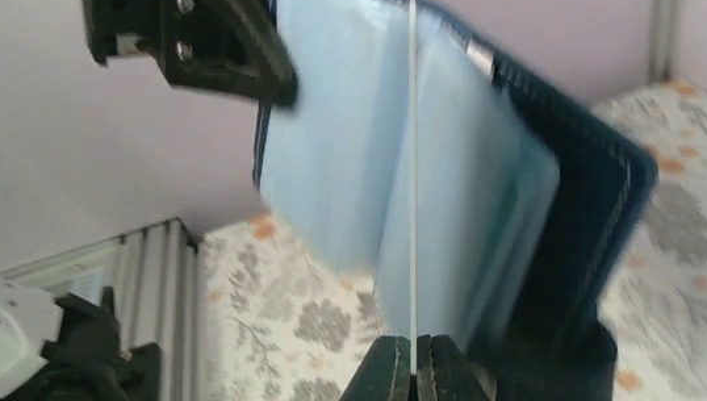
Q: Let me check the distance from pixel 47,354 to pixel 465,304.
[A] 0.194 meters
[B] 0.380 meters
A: B
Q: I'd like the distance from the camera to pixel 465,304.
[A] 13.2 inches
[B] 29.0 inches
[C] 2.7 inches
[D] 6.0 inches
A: D
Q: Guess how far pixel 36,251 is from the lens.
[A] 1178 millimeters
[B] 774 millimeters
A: B
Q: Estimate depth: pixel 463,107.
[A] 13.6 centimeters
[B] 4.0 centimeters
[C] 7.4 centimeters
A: A
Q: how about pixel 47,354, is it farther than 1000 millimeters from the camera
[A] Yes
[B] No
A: B
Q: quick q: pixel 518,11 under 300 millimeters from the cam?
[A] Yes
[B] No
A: B
